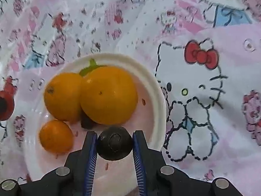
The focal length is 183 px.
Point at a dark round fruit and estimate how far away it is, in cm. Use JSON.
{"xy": [115, 142], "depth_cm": 11.3}
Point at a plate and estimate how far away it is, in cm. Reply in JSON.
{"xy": [152, 83], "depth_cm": 19.3}
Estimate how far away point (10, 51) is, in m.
0.36
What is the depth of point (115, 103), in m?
0.18
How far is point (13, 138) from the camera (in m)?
0.27
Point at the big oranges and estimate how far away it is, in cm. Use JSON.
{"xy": [109, 95], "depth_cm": 18.0}
